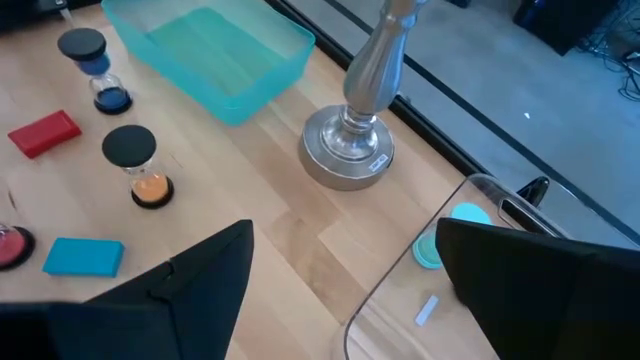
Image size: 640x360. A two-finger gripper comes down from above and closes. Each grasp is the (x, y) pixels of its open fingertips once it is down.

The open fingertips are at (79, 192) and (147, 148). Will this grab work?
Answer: No

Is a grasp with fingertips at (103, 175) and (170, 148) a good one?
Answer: Yes

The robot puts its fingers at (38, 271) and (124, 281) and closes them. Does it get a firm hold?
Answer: Yes

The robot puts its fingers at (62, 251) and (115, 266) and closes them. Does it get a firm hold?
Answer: No

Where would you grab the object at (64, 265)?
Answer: [[78, 287], [97, 233]]

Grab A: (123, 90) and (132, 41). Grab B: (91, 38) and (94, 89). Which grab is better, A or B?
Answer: B

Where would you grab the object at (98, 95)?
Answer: [[60, 71], [122, 55]]

